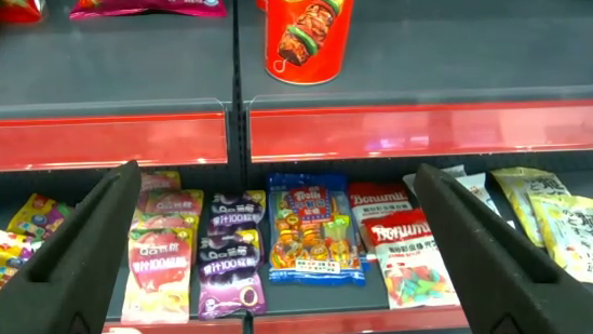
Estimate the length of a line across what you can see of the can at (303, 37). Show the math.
Physical size: about 6.1 cm
Opposite edges: (266, 37), (346, 37)
Apparent size = 346 - 266 = 80 px
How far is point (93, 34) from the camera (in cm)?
34.9
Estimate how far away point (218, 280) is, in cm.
59.0
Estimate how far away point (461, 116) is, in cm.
25.6
